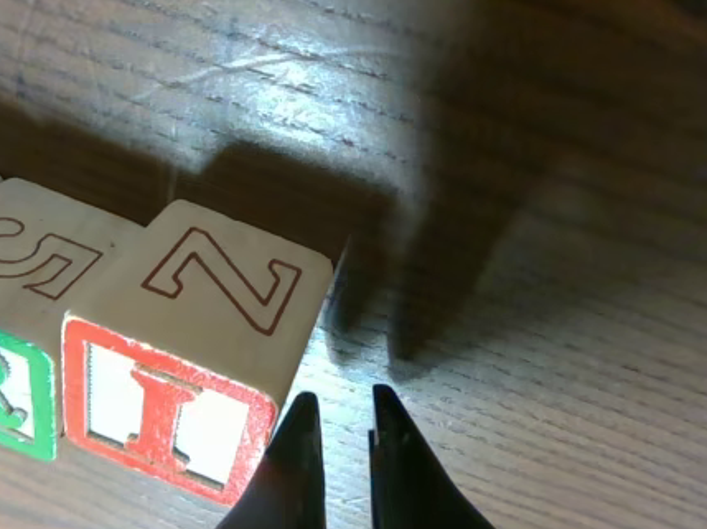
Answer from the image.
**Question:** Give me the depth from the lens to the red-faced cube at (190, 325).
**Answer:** 7.0 centimeters

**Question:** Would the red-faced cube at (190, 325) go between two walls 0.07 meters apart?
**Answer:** yes

